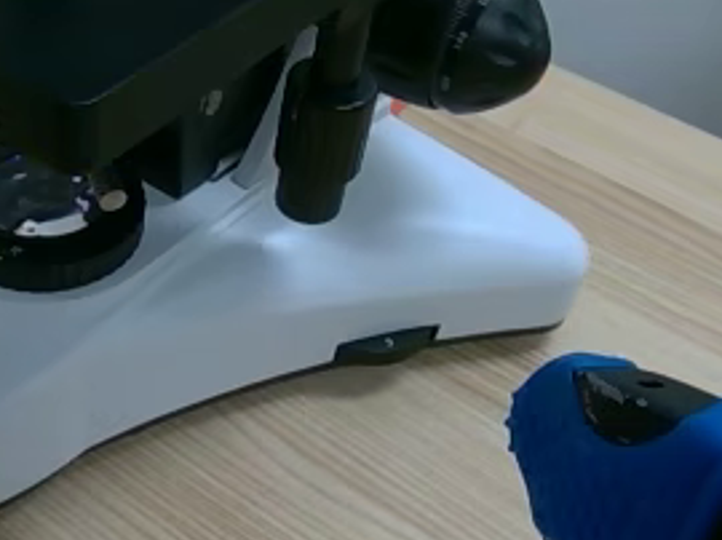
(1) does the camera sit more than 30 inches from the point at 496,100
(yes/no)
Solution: No.
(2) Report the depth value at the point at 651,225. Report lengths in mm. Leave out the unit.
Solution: 508
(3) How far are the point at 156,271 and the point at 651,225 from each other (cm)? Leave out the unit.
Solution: 26.5
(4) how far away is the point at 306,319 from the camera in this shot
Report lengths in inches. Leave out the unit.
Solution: 14.6
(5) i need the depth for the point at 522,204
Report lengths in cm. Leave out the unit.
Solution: 42.5
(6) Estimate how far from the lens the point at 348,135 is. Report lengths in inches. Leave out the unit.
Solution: 12.2
